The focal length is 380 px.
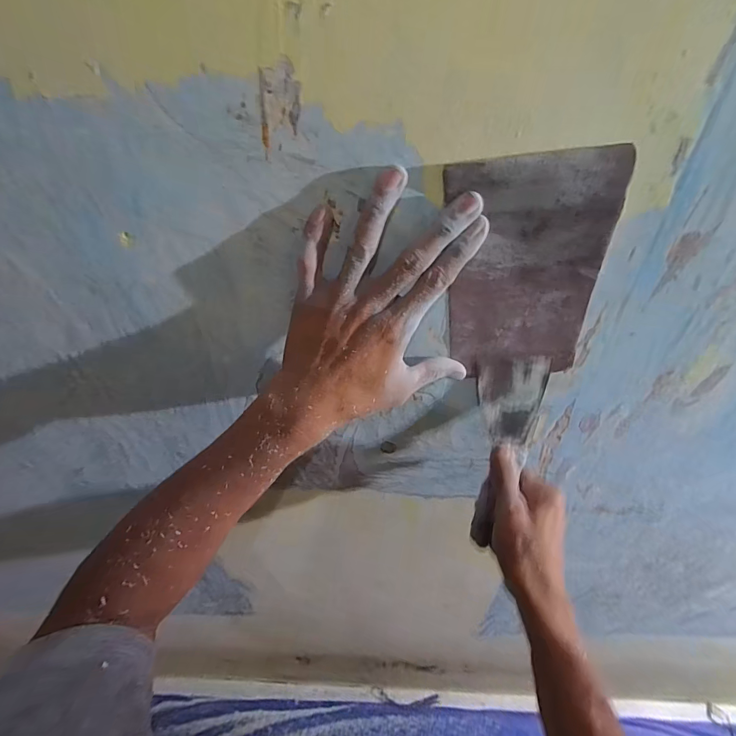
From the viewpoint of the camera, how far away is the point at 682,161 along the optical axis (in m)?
0.21

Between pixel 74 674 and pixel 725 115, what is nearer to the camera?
pixel 725 115

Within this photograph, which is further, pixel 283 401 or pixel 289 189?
pixel 283 401

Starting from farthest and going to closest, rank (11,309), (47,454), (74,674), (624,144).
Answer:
(47,454)
(11,309)
(74,674)
(624,144)

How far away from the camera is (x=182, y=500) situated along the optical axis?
0.876ft

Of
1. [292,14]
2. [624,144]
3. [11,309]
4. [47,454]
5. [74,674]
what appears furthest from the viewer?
[47,454]

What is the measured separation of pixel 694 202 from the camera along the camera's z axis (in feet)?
0.74

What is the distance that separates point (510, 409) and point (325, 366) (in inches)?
6.95

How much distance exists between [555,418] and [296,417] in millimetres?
246

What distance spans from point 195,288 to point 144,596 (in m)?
0.23

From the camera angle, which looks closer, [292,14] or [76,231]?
[292,14]

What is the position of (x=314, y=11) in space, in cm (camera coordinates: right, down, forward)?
(-2.6, -17.0, 18.0)

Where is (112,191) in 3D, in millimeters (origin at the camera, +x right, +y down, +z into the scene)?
(-162, -112, 239)

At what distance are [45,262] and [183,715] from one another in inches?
56.58

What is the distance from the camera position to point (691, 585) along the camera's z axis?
59.7cm

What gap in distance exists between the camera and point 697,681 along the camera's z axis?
1122 millimetres

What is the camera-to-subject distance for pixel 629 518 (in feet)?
1.53

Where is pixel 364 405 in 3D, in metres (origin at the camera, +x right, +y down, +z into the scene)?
(-0.002, 0.027, 0.272)

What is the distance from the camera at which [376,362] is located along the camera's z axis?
26.0 centimetres

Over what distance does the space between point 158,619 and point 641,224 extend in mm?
446

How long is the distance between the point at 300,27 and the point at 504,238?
0.16 m

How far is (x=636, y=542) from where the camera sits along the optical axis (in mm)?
508

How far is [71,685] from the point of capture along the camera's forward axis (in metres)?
0.23
